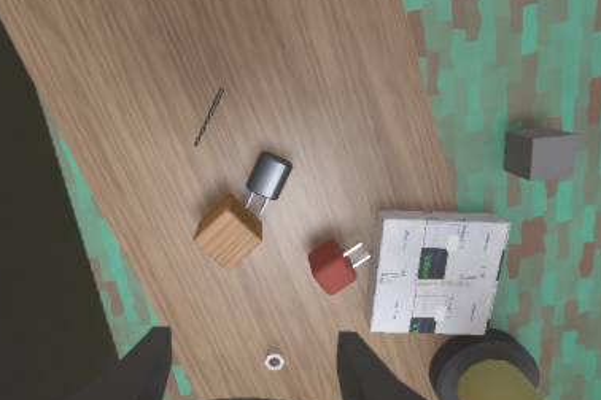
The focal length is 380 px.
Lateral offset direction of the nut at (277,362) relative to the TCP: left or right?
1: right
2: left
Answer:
1
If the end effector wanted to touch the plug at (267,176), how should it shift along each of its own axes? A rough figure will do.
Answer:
Right: 0 inches, up: 0 inches and forward: 7 inches.
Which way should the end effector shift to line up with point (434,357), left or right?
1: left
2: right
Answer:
2
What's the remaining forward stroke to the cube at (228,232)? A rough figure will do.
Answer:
6 inches.
